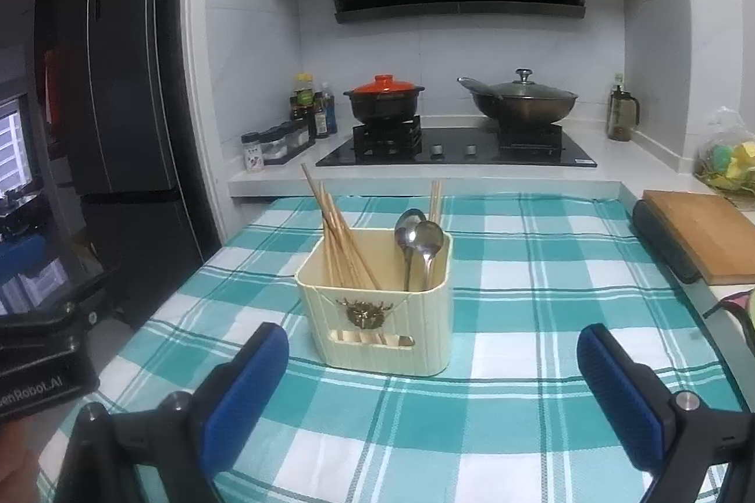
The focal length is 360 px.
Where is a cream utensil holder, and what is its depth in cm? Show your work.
Position in the image: (390, 330)
Edges: (302, 301), (452, 303)
Size in pixels = √((452 - 302)² + (303 - 301)²) = 150 px
Real size ≈ 15.3 cm
Distance = focal length × real size / size in pixels = 360 × 15.3 / 150 = 36.7 cm
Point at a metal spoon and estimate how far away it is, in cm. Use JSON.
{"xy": [409, 220], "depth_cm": 44.2}
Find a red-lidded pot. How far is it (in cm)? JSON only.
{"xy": [387, 99], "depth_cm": 97.2}
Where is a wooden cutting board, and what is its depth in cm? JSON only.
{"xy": [729, 252], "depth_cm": 40.3}
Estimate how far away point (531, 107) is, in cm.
87.5
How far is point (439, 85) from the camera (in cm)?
125.7
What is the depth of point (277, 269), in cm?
58.1
